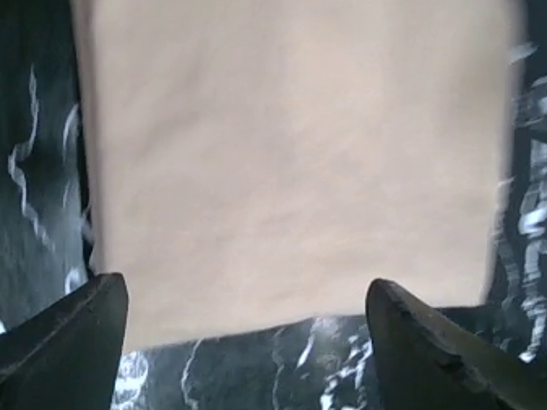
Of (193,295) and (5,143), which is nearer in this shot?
(5,143)

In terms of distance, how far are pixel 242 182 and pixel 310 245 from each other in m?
0.050

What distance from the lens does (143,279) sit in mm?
286

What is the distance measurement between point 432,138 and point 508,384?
0.278 meters

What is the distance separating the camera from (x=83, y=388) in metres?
0.115

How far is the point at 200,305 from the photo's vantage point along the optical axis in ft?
0.985

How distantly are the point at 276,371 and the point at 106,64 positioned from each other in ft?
0.638

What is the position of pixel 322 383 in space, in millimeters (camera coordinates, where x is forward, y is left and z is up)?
(374, -28, -105)

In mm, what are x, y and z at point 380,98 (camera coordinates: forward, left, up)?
(327, -55, 55)

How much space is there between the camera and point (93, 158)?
0.272m

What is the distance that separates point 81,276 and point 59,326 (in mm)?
207

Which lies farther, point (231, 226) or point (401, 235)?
point (401, 235)

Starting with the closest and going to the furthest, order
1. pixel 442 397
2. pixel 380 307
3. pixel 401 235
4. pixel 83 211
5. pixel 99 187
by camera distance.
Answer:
pixel 442 397 → pixel 380 307 → pixel 99 187 → pixel 83 211 → pixel 401 235

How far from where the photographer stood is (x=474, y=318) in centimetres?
42.1

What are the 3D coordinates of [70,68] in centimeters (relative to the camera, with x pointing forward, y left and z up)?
(28.4, 9.2, 6.2)

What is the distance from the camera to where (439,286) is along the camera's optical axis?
0.363 metres

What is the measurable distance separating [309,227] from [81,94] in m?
0.126

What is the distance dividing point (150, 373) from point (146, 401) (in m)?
0.015

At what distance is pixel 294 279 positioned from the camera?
1.043 feet

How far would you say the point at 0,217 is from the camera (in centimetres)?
28.0

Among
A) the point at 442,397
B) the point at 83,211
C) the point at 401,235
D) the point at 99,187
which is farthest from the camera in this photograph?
the point at 401,235

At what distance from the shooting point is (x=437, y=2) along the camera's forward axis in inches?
13.06

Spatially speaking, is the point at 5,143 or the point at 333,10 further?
the point at 333,10
